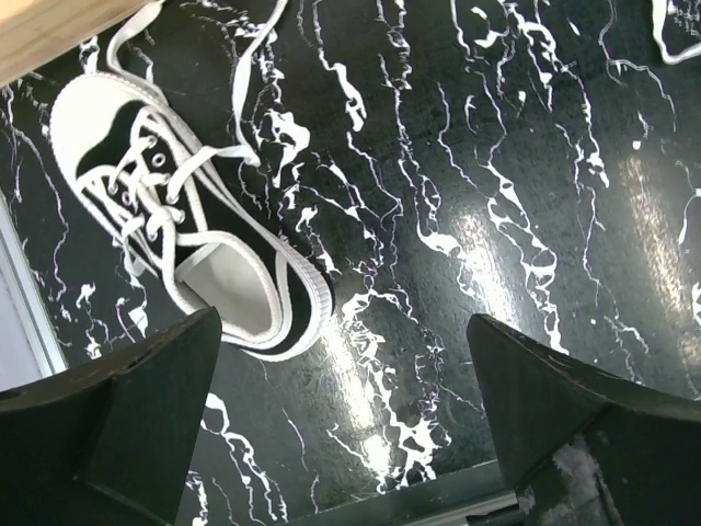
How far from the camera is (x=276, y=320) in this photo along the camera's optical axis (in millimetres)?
249

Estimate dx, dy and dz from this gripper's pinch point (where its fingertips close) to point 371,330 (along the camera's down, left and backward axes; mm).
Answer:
(30, -17, -181)

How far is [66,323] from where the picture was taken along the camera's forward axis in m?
0.34

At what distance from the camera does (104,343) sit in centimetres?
34.3

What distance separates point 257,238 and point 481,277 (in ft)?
0.55

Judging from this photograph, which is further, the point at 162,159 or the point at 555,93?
the point at 555,93

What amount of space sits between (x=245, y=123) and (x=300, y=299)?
0.15 m

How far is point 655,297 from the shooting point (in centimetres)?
31.5

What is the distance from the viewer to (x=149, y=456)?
0.10 meters

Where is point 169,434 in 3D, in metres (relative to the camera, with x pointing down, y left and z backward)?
(0.042, 0.046, -0.106)

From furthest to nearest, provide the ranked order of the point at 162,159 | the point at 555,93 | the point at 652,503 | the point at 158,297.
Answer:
the point at 158,297, the point at 555,93, the point at 162,159, the point at 652,503

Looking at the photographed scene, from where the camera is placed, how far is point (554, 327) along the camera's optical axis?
0.32 meters

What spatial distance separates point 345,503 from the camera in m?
0.34

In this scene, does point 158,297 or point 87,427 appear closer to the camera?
point 87,427

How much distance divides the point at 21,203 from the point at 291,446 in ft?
0.95

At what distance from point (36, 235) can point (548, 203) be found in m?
0.40

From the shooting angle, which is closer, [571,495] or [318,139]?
[571,495]

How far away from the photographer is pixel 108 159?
28.6cm

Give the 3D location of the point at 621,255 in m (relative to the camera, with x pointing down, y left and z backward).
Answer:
(-0.008, -0.200, -0.315)

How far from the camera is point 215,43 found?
323 millimetres

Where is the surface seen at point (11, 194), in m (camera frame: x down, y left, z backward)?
(-0.058, 0.273, -0.338)

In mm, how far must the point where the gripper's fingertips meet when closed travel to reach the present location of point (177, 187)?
169

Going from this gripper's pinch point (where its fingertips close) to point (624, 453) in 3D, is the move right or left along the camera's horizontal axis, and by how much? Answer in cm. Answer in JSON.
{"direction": "right", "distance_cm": 4.3}

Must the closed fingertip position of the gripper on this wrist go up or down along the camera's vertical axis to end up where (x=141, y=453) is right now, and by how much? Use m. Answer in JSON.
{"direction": "down", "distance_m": 0.021}

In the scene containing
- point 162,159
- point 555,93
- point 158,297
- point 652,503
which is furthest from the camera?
point 158,297

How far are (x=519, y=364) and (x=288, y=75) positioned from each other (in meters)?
0.29

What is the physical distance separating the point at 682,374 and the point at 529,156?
0.20m
